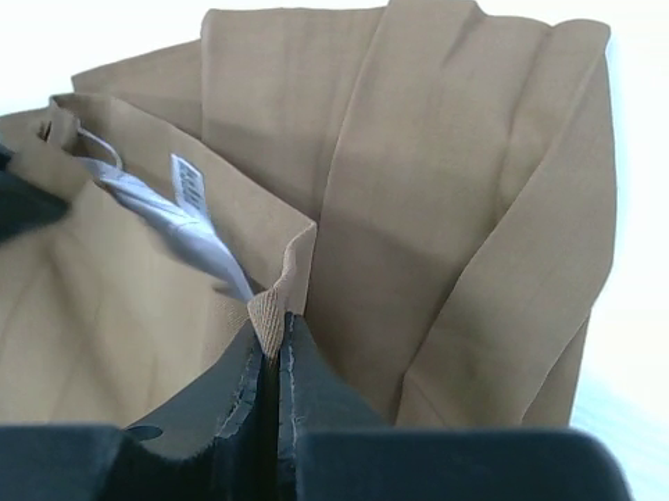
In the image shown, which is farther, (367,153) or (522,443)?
(367,153)

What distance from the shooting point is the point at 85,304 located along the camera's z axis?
11.13 inches

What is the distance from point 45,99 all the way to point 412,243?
0.948 ft

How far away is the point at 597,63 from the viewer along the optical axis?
24.4cm

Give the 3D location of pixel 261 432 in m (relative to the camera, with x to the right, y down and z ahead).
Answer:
(-0.013, 0.032, 0.095)

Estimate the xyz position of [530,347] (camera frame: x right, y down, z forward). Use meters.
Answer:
(0.080, 0.040, 0.229)

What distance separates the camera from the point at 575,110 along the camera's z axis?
0.786 ft

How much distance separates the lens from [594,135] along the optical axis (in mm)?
239

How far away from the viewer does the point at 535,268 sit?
23.3 cm

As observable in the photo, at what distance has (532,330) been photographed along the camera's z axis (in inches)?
9.04

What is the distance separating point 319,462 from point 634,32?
28.2cm

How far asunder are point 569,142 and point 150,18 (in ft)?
0.87

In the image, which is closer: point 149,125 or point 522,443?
point 522,443

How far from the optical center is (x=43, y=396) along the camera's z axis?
276 mm

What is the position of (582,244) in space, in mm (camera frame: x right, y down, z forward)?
(103, -2, 235)

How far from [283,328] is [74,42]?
0.34 metres

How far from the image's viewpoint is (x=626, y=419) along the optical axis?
243mm

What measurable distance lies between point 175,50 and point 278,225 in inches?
5.76

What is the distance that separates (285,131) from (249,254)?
72 millimetres

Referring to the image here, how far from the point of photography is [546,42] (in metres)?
0.26
